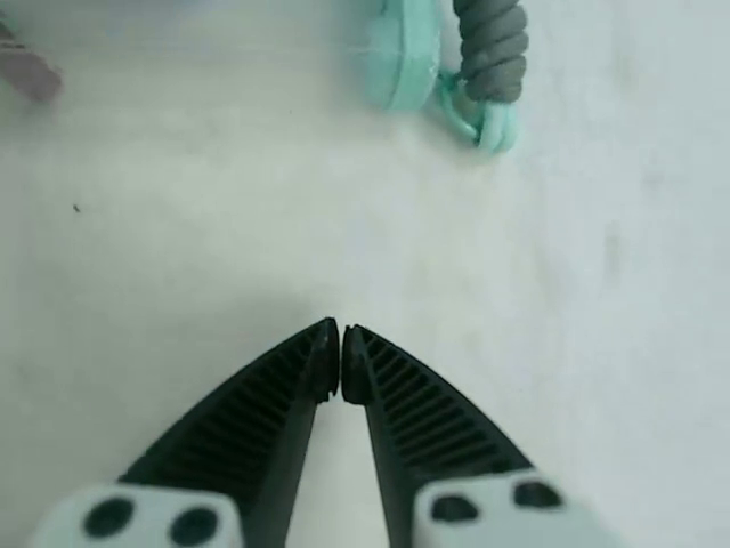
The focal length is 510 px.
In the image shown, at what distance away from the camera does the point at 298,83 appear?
0.164 meters

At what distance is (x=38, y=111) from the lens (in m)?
0.152

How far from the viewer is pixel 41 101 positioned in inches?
5.97

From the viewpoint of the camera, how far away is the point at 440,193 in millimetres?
172

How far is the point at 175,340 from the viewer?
158mm

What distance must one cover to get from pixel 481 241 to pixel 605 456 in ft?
0.281

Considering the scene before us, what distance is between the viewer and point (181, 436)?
0.092m

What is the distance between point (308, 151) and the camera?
0.542 ft

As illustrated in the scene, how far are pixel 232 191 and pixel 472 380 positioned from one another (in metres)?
0.100

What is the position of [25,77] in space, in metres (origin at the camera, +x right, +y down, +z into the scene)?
(-0.098, -0.055, 0.143)

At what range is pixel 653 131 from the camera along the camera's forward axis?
18.5 cm

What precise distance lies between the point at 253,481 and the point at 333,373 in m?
0.047

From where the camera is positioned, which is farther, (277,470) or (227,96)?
(227,96)

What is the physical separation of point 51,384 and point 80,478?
0.029 metres

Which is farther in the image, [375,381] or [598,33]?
[598,33]

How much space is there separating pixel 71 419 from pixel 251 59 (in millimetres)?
121

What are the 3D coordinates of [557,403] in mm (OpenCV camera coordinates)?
(62, 44, 176)

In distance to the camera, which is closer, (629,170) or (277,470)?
(277,470)

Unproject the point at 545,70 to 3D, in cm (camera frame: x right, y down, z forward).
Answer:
(5.8, -7.1, 17.9)

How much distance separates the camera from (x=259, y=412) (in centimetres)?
10.1

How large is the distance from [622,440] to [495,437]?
0.110 meters
